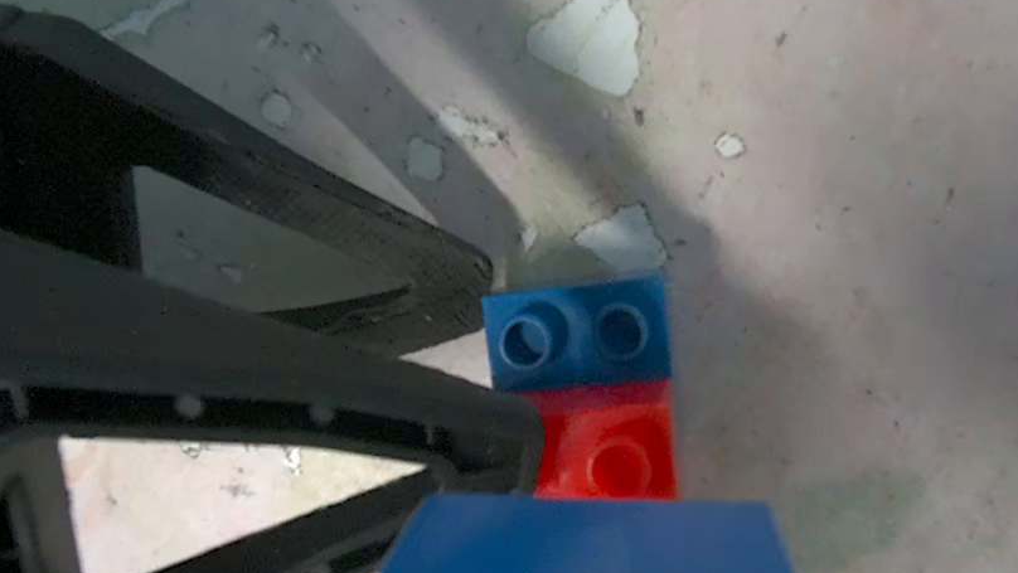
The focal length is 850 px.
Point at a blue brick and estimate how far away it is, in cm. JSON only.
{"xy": [583, 334], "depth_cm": 14.7}
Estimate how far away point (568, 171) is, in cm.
16.3
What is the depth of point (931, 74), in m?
0.153
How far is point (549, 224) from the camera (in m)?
0.165
